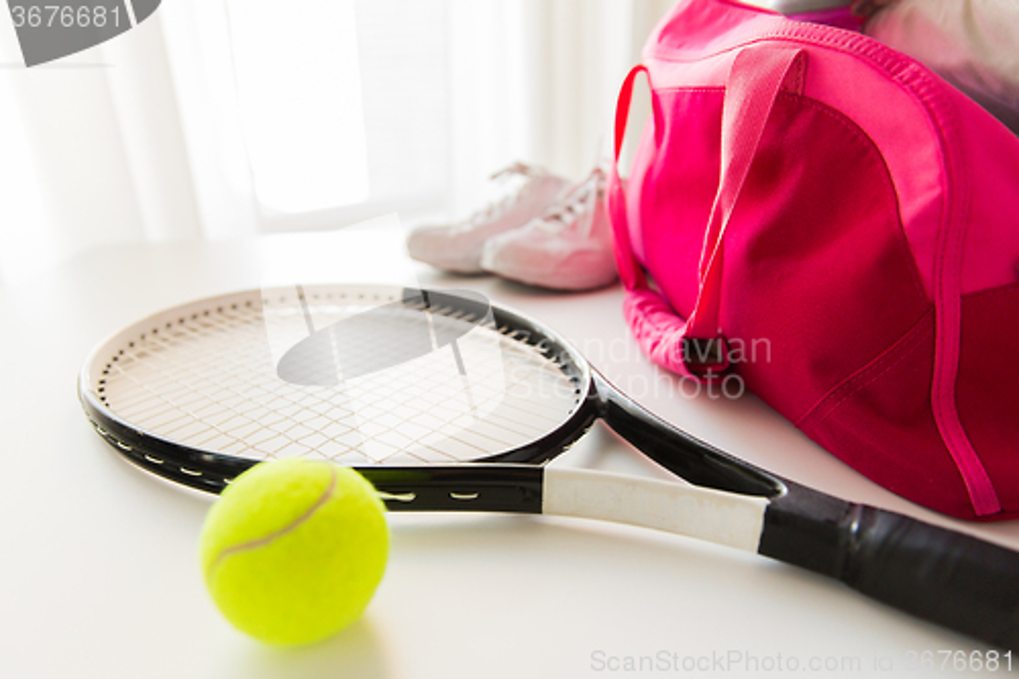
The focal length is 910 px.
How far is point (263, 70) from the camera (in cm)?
108.1
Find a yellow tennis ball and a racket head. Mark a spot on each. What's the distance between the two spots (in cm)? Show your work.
Yellow tennis ball: at (294, 549), depth ≈ 32.3 cm
Racket head: at (365, 416), depth ≈ 48.9 cm
Offset in the image plane ≈ 3.3 cm
Depth offset = 48.9 - 32.3 = 16.6 cm
Straight-line distance = sqrt(offset in the image plane^2 + depth offset^2) = sqrt(3.3^2 + 16.6^2) = 16.9 cm
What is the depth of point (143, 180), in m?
0.979
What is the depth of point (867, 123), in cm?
41.2
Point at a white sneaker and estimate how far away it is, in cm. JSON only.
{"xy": [486, 221], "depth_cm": 78.3}
